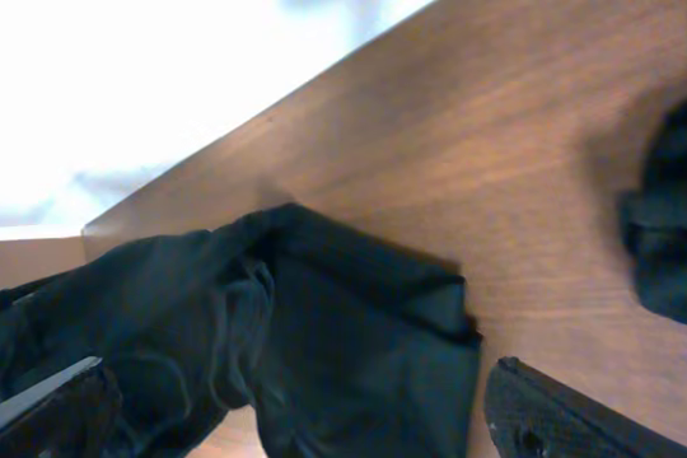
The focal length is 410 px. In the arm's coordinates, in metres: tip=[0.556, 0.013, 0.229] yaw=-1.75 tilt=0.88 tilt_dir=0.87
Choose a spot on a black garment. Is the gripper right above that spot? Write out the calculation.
Black garment: pixel (666, 210)
Going straight down, the gripper lands at: (574, 276)
Error right in the image ≈ 0.046 m
Error up in the image ≈ 0.041 m
Image right, in the arm's axes = (cos(yaw), sin(yaw)) = (cos(-1.75), sin(-1.75)) = (-0.178, -0.984)
Image up, in the arm's axes = (-sin(yaw), cos(yaw)) = (0.984, -0.178)
Move = error right × image right + error up × image up = 0.046 × (-0.178, -0.984) + 0.041 × (0.984, -0.178) = (0.032, -0.053) m
New position = tip + move = (0.556, 0.013) + (0.032, -0.053) = (0.588, -0.040) m
Length of the move = √(0.032² + (-0.053)²) = 0.062 m
Lined up (within 0.02 m)? 0.062 ≥ 0.02, so no
